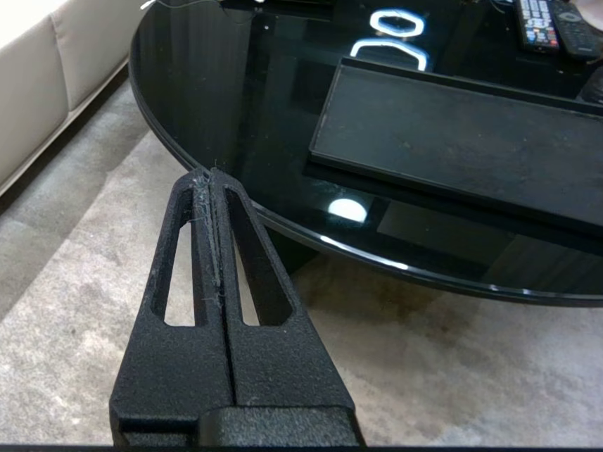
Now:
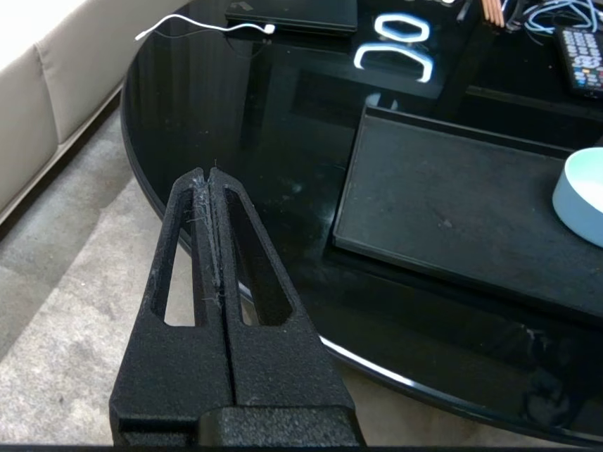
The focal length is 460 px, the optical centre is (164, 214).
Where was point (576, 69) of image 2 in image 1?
[528, 29]
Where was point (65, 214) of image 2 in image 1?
[74, 176]
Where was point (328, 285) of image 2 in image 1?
[304, 188]
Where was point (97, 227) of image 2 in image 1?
[104, 187]
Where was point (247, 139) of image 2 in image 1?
[239, 84]
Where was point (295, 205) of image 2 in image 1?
[279, 132]
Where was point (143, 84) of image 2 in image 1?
[148, 42]
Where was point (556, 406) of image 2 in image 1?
[480, 267]
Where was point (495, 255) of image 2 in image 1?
[444, 167]
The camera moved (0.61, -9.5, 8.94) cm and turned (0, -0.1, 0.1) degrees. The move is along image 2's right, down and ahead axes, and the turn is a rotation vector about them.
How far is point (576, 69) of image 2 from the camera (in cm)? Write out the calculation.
Same point in image 1: (528, 29)
Lens distortion: too large to triangulate
Estimated depth ≈ 64.6 cm
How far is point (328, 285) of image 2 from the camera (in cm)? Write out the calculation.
Same point in image 1: (304, 188)
Lens distortion: small
Without the rotation = (304, 188) rotated by (0, 0.1, -0.1) degrees = (305, 188)
Shift in y = 188 - 285 = -97 px
Pixels from centre = 188 - 214 = -26 px
Depth = (focal length × move down - pixels from centre × move ahead) / shift = (460 × (-9.5) - (-26) × 8.94) / (-97) = (-4370 - (-232.44)) / (-97) = -4137.56 / (-97) = 42.7 cm
